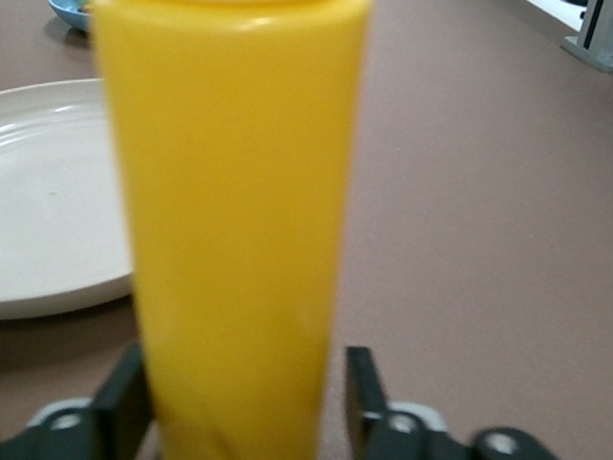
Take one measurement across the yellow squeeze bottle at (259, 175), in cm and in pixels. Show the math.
Real span ≈ 4.1 cm
Edge pixels: (119, 159), (345, 186)
Span in pixels = √((345 - 119)² + (186 - 159)²) = 228 px
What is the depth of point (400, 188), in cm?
29.3
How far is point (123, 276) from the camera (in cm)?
18.6
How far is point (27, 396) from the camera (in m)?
0.176
